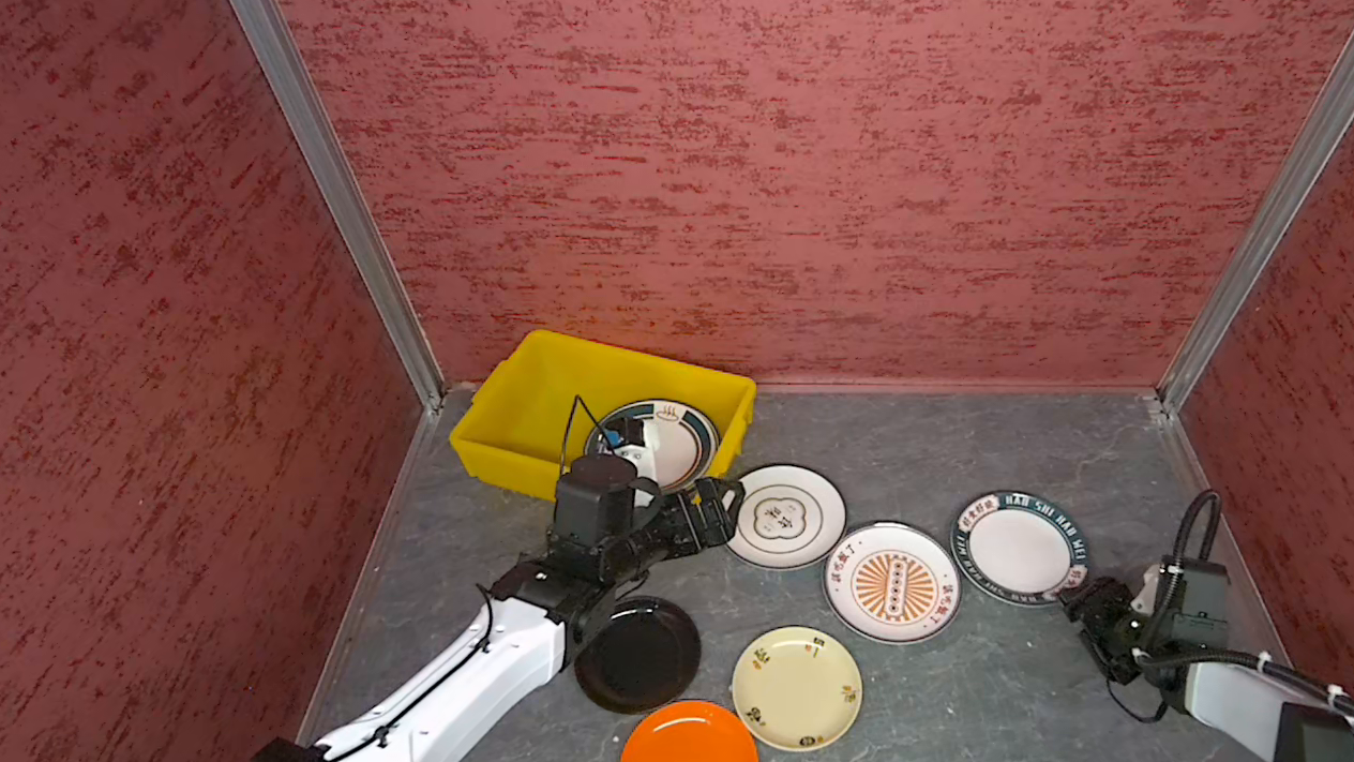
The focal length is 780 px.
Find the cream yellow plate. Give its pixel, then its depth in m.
(795, 687), 0.916 m
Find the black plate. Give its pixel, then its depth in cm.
(637, 643), 93.3 cm
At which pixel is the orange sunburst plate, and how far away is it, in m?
(887, 581), 1.019 m
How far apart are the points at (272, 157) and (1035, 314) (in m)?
1.02
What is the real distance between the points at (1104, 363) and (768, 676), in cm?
76.1
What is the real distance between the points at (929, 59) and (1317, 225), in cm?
54.0
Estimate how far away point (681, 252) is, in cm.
108.2
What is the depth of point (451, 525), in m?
1.08
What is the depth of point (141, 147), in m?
0.70
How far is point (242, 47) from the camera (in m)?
0.85
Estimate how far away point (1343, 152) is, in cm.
93.5
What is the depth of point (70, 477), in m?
0.62
